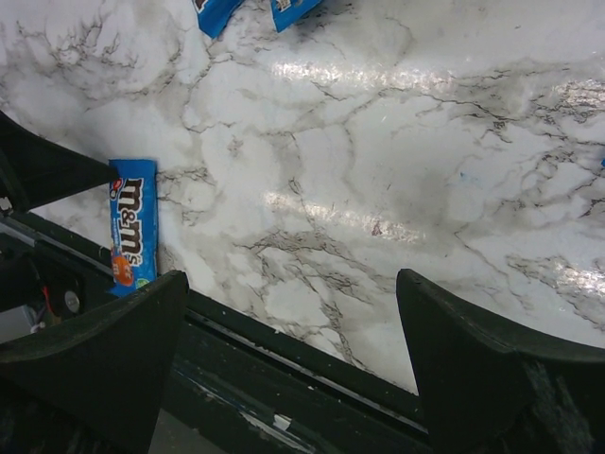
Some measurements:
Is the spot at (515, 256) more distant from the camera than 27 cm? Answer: No
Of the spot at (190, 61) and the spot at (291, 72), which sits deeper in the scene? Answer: The spot at (190, 61)
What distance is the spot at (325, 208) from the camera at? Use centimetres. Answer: 26.7 cm
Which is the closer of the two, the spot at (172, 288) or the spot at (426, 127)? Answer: The spot at (172, 288)
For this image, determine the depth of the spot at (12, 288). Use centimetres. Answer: 44.6 cm
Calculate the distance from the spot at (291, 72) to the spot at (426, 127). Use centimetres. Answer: 10.2 cm
